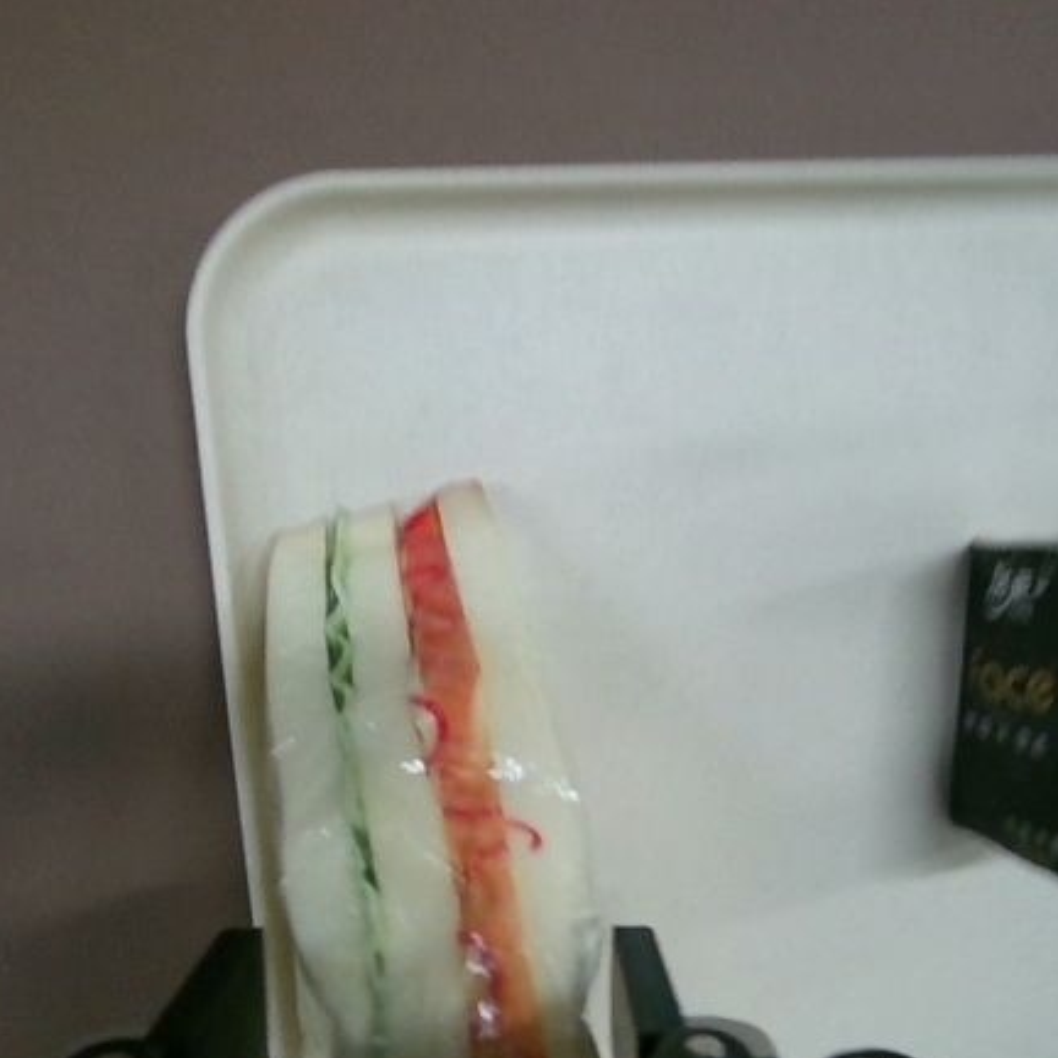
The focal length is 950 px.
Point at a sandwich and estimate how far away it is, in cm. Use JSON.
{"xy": [434, 833], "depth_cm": 14.9}
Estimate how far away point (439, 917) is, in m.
0.145
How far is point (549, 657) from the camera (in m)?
0.226
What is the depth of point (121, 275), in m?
0.209
